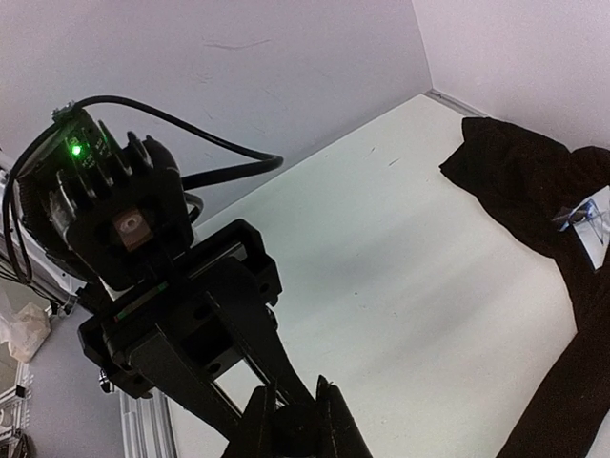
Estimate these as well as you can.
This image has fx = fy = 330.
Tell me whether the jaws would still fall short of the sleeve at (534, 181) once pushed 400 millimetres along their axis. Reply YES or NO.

NO

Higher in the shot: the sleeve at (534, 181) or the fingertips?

the sleeve at (534, 181)

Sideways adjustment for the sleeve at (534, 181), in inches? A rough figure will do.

12 right

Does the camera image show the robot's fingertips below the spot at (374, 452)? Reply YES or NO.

NO

